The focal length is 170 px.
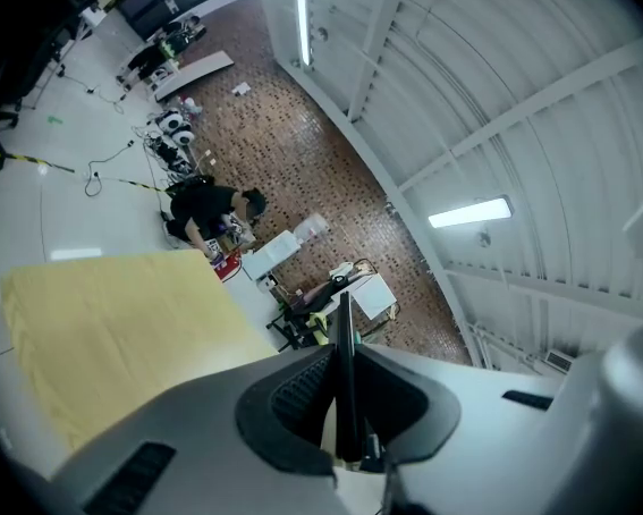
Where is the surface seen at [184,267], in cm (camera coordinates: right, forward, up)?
(-44.3, 48.6, -3.0)

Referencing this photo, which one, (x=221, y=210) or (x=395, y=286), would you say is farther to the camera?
(x=395, y=286)

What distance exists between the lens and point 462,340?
2883 mm

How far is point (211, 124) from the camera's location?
248.0 cm

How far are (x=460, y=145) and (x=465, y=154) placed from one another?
0.933 feet

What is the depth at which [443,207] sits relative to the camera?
2124 millimetres

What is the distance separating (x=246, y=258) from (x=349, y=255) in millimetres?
1539

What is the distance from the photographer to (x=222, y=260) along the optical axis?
148.5 centimetres

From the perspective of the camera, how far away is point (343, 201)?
2625 mm

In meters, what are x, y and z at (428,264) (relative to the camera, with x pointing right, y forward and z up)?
(1.883, 2.711, -0.130)

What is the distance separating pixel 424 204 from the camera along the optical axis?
8.248 ft

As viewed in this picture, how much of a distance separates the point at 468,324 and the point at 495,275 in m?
1.780

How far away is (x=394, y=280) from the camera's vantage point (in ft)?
8.960

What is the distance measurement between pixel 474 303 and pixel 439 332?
93.4 cm

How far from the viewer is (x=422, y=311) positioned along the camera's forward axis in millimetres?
2788

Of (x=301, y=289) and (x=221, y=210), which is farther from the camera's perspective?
(x=301, y=289)
